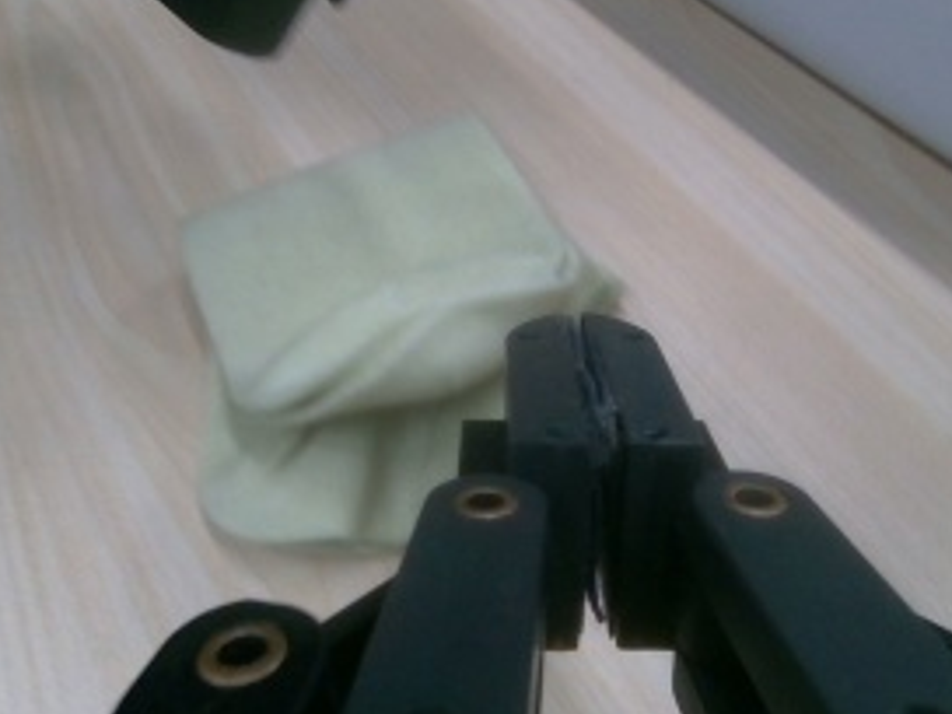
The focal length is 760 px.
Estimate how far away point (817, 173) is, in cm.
20.4
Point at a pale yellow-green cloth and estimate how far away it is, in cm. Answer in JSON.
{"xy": [358, 393], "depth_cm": 15.6}
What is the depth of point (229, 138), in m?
0.224
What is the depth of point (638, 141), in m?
0.214
